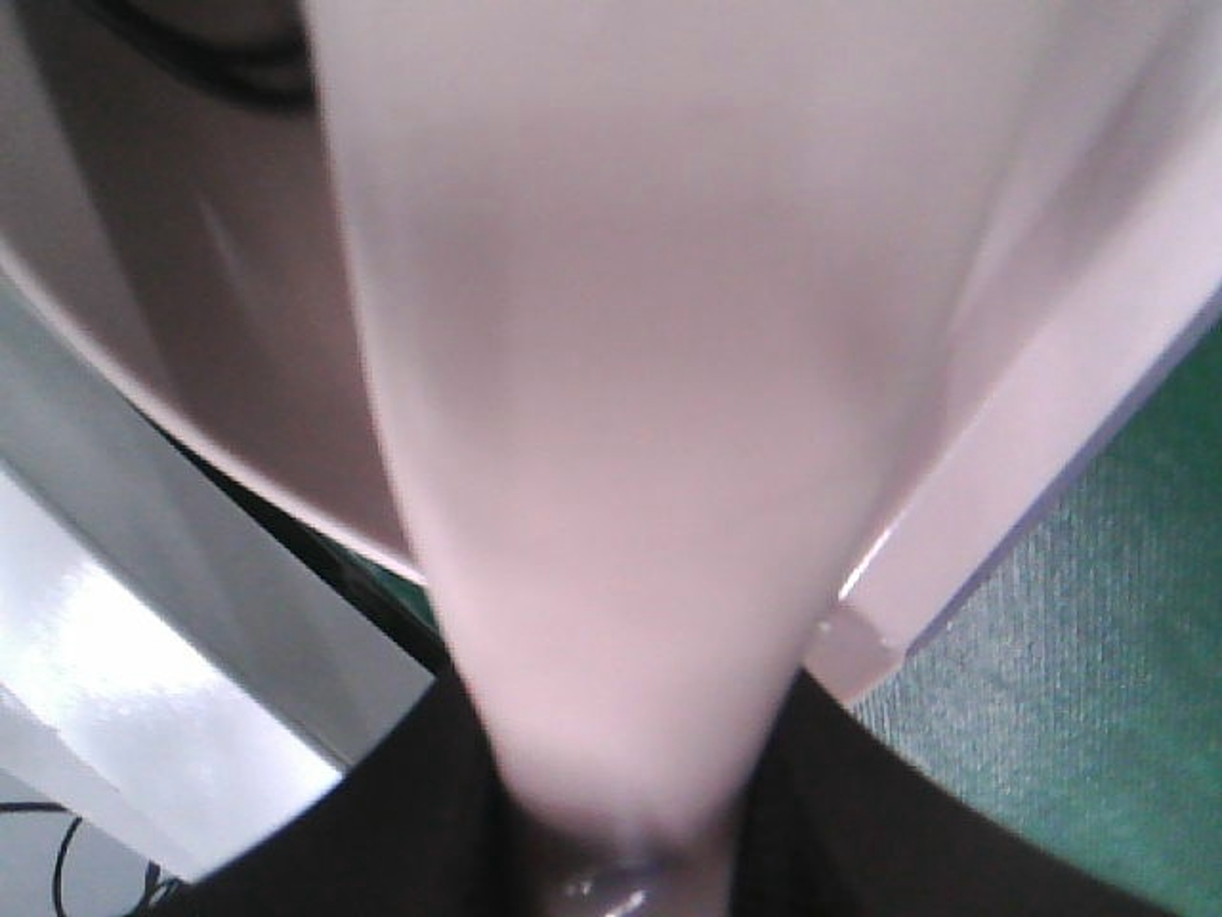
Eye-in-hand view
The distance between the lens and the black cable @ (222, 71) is 14 centimetres.
